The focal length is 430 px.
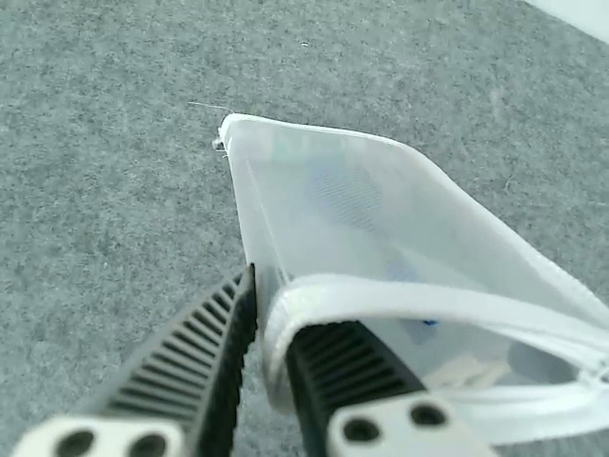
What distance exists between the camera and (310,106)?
34.4 centimetres

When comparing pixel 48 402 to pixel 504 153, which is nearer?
pixel 48 402

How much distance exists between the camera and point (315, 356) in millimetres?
101

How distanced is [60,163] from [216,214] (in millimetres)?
106

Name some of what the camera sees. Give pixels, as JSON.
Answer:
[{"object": "pouch", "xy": [381, 248]}]

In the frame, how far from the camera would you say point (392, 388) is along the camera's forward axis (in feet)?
0.289

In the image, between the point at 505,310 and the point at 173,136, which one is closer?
the point at 505,310

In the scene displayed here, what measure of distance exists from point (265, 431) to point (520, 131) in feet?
1.064

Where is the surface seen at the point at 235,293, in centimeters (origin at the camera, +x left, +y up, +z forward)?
(2.0, -1.8, 12.7)

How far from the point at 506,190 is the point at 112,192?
0.305 meters

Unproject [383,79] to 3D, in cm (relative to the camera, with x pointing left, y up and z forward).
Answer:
(-6.8, 13.1, 37.0)

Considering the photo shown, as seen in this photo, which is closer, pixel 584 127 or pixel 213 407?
pixel 213 407

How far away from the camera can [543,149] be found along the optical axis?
38.0cm

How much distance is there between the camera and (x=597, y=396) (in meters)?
0.127

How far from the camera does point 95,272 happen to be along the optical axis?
0.873 feet

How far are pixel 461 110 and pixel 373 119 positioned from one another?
84mm

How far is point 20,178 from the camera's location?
273mm

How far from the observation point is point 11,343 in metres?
0.243
